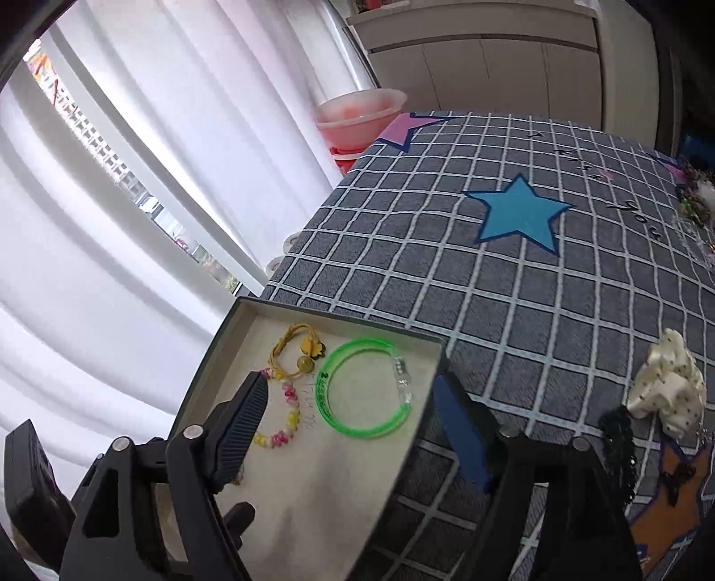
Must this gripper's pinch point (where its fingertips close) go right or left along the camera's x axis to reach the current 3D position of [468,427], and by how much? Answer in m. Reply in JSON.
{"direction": "right", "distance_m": 0.037}

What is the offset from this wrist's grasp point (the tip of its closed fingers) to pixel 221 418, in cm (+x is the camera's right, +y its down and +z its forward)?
(-4.5, 0.2, -4.9)

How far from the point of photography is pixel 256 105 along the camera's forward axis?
2.005 feet

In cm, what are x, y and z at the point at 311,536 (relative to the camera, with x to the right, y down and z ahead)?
(-2.9, 17.5, 15.2)

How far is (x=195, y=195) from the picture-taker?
0.55m

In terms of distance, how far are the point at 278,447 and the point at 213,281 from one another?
0.54 meters

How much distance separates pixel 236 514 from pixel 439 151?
46.0 cm

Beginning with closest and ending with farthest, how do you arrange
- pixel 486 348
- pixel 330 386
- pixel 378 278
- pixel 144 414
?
1. pixel 486 348
2. pixel 330 386
3. pixel 378 278
4. pixel 144 414

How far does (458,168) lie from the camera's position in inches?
12.20

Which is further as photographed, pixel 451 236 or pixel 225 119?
pixel 225 119

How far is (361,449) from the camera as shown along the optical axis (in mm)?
181

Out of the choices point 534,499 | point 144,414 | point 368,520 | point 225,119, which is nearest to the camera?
point 534,499

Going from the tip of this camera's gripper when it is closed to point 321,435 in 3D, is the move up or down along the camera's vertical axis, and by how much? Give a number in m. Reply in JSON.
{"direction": "down", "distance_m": 0.065}

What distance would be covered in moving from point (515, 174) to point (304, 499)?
0.41 meters

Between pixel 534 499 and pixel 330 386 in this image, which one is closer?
pixel 534 499

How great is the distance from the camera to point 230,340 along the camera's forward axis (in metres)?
0.27

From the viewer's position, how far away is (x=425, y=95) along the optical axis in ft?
3.51

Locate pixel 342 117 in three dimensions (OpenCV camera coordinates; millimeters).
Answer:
(-34, -828, 1007)

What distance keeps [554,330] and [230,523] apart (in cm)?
25.6

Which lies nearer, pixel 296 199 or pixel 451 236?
pixel 451 236

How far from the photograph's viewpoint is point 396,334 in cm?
19.4

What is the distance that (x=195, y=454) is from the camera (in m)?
0.06

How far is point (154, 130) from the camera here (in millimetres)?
404

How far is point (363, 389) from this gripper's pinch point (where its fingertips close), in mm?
82

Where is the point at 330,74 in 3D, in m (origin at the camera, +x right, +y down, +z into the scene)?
(-0.089, -1.039, 0.910)

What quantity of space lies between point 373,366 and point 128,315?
540mm
